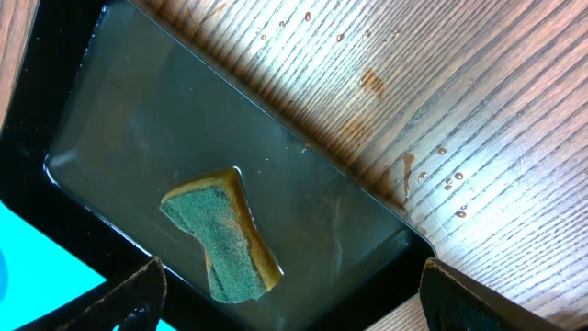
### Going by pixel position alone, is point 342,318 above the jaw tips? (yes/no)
no

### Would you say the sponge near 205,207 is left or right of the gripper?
left

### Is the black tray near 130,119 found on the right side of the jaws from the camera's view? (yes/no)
no

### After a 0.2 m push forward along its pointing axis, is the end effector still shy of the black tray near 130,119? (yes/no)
no

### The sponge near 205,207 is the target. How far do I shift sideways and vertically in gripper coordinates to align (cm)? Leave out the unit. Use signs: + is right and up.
-5.9, -3.9

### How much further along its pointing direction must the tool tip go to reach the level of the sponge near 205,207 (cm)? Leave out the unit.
9.9

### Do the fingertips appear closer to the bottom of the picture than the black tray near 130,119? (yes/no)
yes

